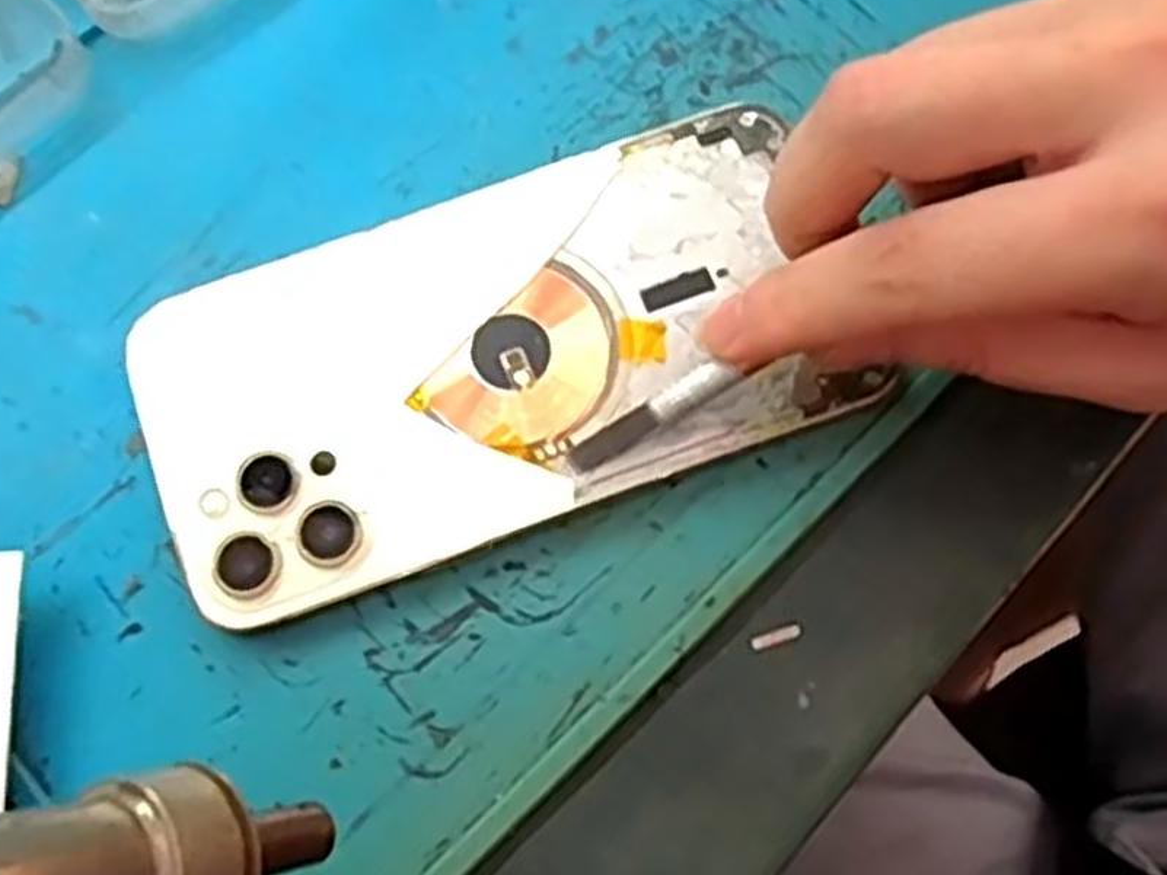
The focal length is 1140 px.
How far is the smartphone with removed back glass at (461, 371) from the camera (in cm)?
25.1
